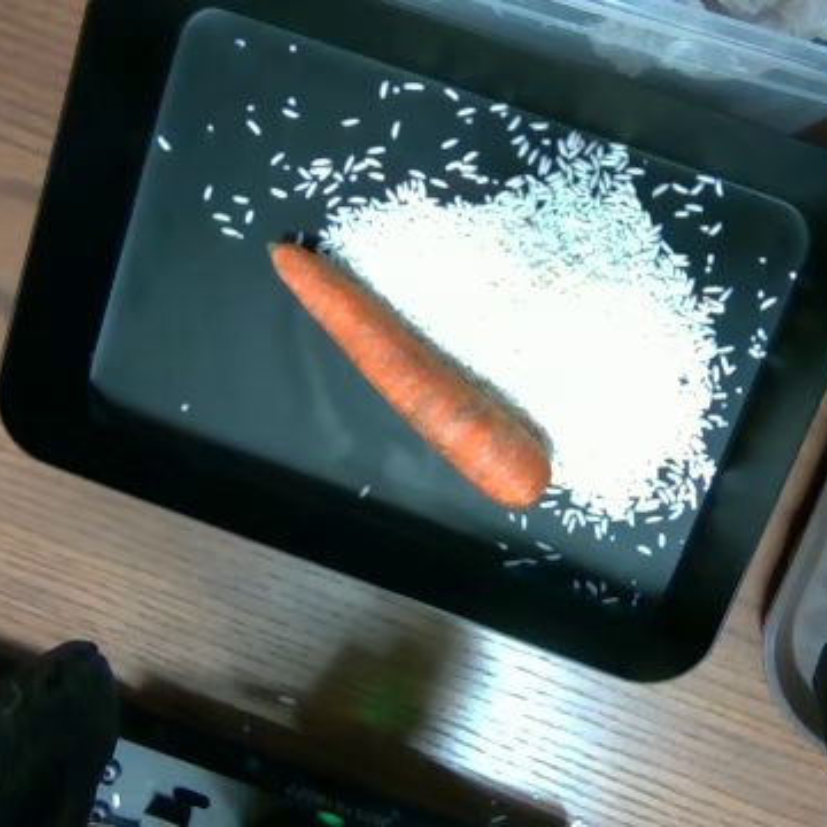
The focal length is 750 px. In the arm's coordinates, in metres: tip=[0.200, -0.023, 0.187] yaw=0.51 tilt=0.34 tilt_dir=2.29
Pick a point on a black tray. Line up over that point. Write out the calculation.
Black tray: pixel (95, 416)
Spot straight below the gripper: (493, 449)
Offset right in the picture ≈ -0.163 m
Offset up in the picture ≈ 0.005 m
Picture right, in the arm's axes = (cos(yaw), sin(yaw)) = (cos(0.51), sin(0.51)) = (0.873, 0.488)
Picture up, in the arm's axes = (-sin(yaw), cos(yaw)) = (-0.488, 0.873)
Move = offset right · picture right + offset up · picture up = -0.163 · (0.873, 0.488) + 0.005 · (-0.488, 0.873) = (-0.145, -0.075) m
Goal = tip + move = (0.200, -0.023) + (-0.145, -0.075) = (0.055, -0.098) m
Distance to move = √((-0.145)² + (-0.075)²) = 0.163 m
Lined up to begin with (within 0.02 m)? 0.163 ≥ 0.02, so no
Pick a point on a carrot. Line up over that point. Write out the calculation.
Carrot: pixel (478, 435)
Spot straight below the gripper: (493, 449)
Offset right in the picture ≈ -0.005 m
Offset up in the picture ≈ 0.005 m
Picture right, in the arm's axes = (cos(yaw), sin(yaw)) = (cos(0.51), sin(0.51)) = (0.873, 0.488)
Picture up, in the arm's axes = (-sin(yaw), cos(yaw)) = (-0.488, 0.873)
Move = offset right · picture right + offset up · picture up = -0.005 · (0.873, 0.488) + 0.005 · (-0.488, 0.873) = (-0.007, 0.002) m
Goal = tip + move = (0.200, -0.023) + (-0.007, 0.002) = (0.193, -0.021) m
Distance to move = √((-0.007)² + 0.002²) = 0.007 m
Lined up to begin with (within 0.02 m)? 0.007 < 0.02, so yes
